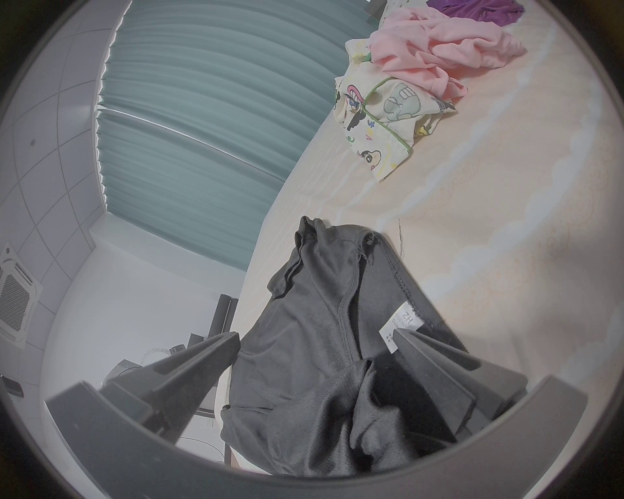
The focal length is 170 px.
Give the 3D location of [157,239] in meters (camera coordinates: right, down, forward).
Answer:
(-2.229, -0.141, 1.893)

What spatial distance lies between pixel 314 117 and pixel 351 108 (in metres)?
1.218

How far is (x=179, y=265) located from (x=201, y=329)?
3.007 ft

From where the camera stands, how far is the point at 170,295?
5.795 ft

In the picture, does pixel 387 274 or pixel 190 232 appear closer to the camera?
pixel 387 274

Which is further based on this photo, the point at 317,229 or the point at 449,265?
the point at 317,229

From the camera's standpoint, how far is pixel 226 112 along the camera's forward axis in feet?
3.440

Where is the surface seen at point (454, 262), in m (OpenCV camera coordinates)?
(0.086, 0.008, 0.082)

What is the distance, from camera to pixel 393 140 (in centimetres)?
15.4

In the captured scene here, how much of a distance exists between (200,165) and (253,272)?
4.524 feet

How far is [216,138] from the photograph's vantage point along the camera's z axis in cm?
119.5

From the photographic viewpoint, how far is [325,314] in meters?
0.169

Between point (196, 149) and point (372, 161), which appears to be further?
point (196, 149)

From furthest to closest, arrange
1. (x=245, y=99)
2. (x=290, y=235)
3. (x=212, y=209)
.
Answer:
1. (x=212, y=209)
2. (x=245, y=99)
3. (x=290, y=235)

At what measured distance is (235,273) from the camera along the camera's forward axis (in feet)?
7.766

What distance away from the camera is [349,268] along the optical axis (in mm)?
168

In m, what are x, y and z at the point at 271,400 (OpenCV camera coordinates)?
(-0.053, 0.197, 0.171)

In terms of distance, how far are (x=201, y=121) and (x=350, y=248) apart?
172.5 centimetres

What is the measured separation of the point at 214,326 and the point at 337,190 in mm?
2305

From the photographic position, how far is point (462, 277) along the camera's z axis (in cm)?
7.5

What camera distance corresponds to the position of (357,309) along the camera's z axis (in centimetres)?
14.0

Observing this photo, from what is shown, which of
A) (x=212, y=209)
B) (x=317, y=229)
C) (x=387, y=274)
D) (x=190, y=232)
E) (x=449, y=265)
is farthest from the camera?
(x=190, y=232)

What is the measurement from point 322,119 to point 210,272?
7.544 feet
